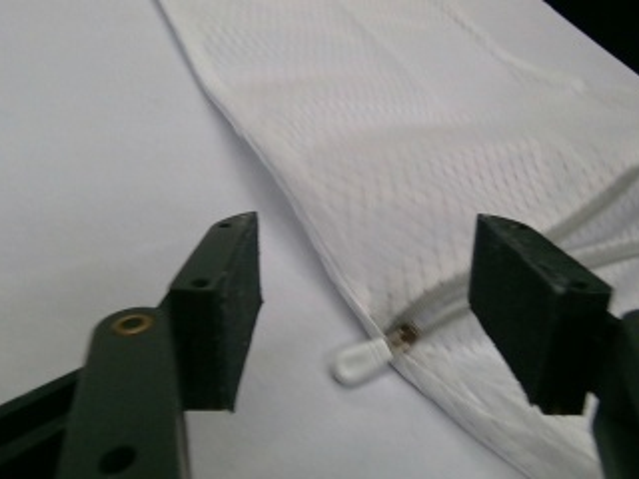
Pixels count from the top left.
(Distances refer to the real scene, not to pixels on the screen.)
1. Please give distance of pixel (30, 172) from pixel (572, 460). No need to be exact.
roughly 22cm
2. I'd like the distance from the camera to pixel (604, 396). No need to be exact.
roughly 7cm
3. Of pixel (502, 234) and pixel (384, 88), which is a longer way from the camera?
pixel (384, 88)
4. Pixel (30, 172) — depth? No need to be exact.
roughly 15cm
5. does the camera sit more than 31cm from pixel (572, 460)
nope
